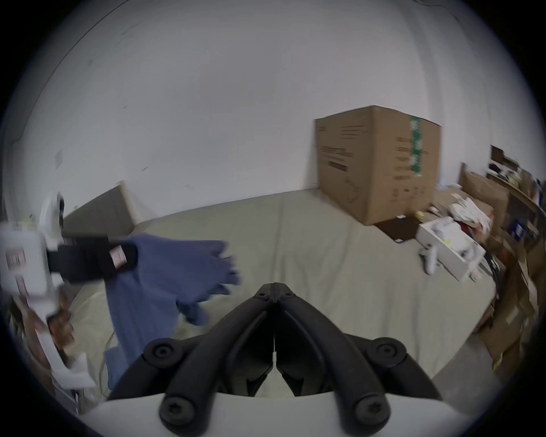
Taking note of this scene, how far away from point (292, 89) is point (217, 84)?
1.575 feet

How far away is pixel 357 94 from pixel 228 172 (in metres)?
1.095

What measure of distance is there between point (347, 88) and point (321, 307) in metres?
1.285

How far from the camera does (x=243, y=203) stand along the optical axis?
1019 millimetres

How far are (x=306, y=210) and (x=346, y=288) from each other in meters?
0.502

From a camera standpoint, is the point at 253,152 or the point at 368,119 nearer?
the point at 368,119

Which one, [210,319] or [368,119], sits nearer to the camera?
[210,319]

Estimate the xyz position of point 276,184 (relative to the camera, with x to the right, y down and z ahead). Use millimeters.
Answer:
(26, -234, 1097)

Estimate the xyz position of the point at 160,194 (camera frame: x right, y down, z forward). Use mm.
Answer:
(-829, -182, 1002)

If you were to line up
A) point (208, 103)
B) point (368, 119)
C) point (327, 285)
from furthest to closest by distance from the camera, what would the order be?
point (208, 103) → point (368, 119) → point (327, 285)

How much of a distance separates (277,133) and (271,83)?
349 millimetres

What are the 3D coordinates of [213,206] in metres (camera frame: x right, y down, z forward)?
(-0.410, -0.087, 1.063)

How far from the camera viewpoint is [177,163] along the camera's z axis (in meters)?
0.935

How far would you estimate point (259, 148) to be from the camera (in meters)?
0.973

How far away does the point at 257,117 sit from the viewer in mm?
883

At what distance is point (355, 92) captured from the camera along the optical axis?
0.824 m

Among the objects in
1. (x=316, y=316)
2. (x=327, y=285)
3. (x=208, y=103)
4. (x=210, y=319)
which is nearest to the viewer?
(x=316, y=316)

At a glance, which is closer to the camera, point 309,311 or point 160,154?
point 309,311

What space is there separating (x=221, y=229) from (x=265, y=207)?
28.4cm

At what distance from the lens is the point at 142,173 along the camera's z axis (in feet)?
2.989

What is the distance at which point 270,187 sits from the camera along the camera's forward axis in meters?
1.102

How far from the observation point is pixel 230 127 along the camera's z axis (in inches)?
34.97

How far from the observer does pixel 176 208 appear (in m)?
1.068
